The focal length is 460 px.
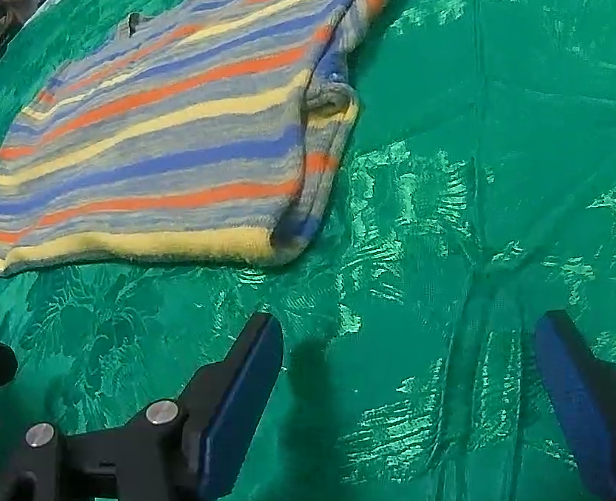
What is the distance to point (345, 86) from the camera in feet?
0.540

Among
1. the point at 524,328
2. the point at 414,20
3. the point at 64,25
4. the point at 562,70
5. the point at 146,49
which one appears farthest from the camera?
the point at 64,25

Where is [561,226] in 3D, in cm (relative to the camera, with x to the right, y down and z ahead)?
(6.7, -0.5, 10.7)

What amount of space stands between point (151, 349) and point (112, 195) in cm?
10.3

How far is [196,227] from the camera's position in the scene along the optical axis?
16.9 cm

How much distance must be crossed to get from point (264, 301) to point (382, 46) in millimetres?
116

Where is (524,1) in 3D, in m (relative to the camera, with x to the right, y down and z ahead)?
(0.086, -0.103, 0.151)

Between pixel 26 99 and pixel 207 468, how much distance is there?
0.592 meters

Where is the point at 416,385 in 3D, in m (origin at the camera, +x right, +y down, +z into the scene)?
(0.027, 0.035, 0.110)

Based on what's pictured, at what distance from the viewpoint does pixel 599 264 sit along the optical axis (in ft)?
0.321

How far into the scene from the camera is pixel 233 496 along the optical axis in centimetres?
12.0

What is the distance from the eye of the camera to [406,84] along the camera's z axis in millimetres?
159

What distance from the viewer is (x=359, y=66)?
17.7 centimetres

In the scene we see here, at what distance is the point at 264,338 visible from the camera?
0.347ft

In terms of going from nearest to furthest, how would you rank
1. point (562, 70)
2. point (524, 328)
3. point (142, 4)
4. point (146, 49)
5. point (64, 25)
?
point (524, 328)
point (562, 70)
point (146, 49)
point (142, 4)
point (64, 25)

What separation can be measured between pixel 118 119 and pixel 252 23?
0.111m

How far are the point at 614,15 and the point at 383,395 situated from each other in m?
0.158

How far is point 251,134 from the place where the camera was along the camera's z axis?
178 mm

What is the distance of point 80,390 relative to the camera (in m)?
0.171

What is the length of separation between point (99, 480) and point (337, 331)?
0.257 feet

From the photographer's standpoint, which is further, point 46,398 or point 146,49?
point 146,49

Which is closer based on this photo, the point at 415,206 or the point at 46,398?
the point at 415,206

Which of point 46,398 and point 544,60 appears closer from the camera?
point 544,60
